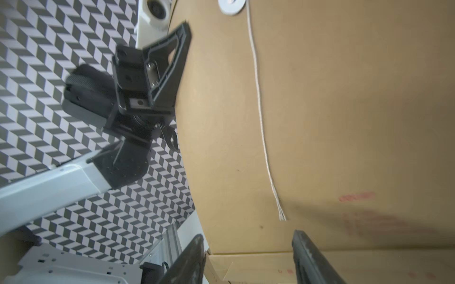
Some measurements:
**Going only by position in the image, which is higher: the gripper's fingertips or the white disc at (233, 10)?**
The white disc at (233, 10).

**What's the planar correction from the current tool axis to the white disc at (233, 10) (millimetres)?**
9 millimetres left / 121 millimetres up.

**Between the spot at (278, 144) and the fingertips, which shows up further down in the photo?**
The fingertips.

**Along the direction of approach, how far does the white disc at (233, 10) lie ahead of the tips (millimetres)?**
About 88 millimetres.

